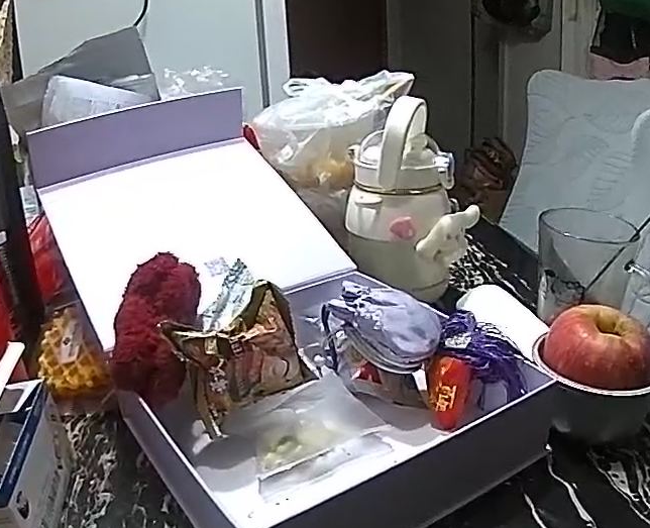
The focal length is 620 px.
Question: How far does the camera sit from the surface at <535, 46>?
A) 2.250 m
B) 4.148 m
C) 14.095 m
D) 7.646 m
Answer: A)

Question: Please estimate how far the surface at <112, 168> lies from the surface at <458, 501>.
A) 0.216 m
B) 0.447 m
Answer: B)

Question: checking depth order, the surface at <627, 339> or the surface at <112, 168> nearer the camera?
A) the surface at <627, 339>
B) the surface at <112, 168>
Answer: A)

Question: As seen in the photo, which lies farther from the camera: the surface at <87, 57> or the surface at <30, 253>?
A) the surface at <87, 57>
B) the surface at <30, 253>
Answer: A)

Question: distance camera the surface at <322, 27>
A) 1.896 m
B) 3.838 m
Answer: B)

